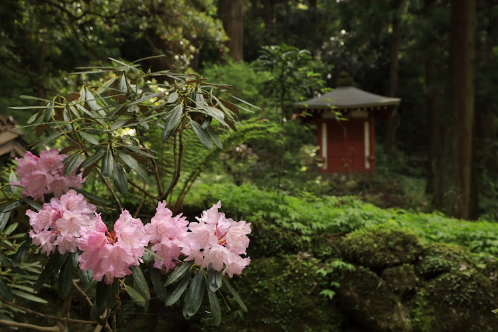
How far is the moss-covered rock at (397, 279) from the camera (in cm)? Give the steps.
Edge pixels: (383, 279), (413, 266)
Physical span: about 28.2 cm
Apparent span = sqrt((413 - 383)^2 + (279 - 266)^2) = 33 px
Focal length: about 410 px
Depth = focal length * physical span / apparent span = 410 * 28.2 / 33 = 350.4 cm
